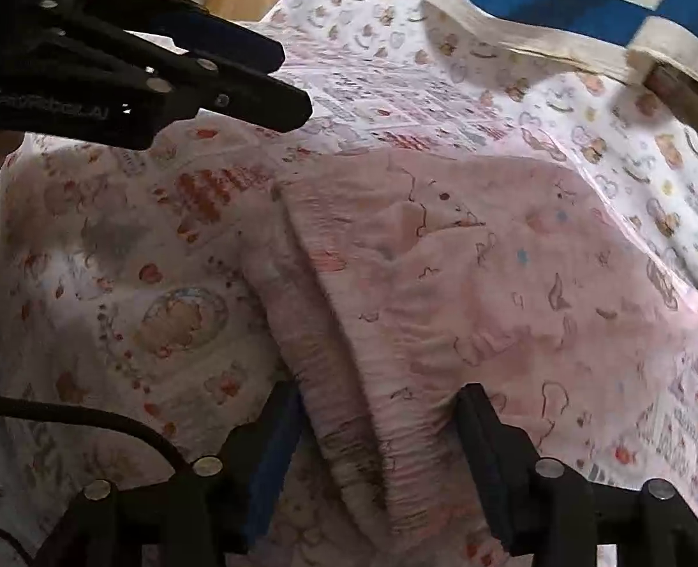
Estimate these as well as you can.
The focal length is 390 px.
How far away from the viewer does the point at (492, 208) sit? A rough figure will do. 8 inches
How much distance separates the camera from the pants at (475, 276)? A rough figure will do. 6 inches
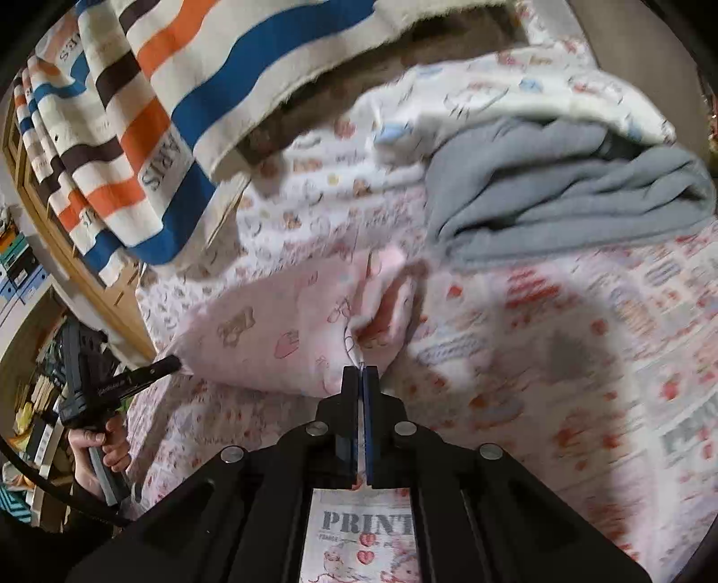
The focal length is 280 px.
How far away from the viewer does the grey folded garment at (561, 202) sit? A rough figure will do. 6 inches
How much distance separates the camera from the point at (516, 213)? A rough figure will do. 6 inches
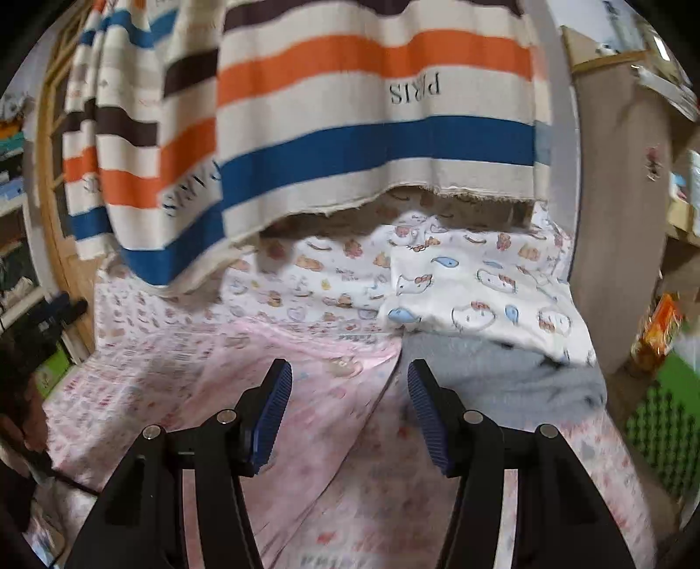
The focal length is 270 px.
How far away from the viewer does the striped curtain at (350, 114) sit? A rough figure will do. 11 inches
How much distance separates the camera from the pink printed garment at (317, 409)? A rough figure will do. 11 inches
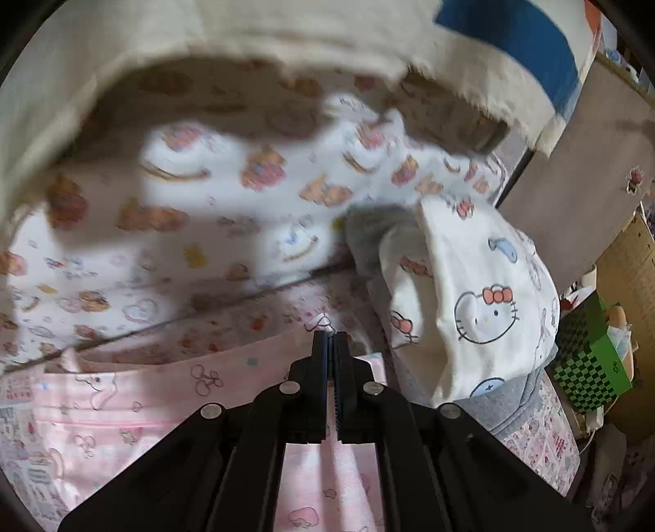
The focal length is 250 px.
How far away from the viewer does the point at (508, 98) sit? A rough figure will do. 4 inches
How much distance separates the camera from the pants at (164, 393)? A rough figure will do. 5 inches
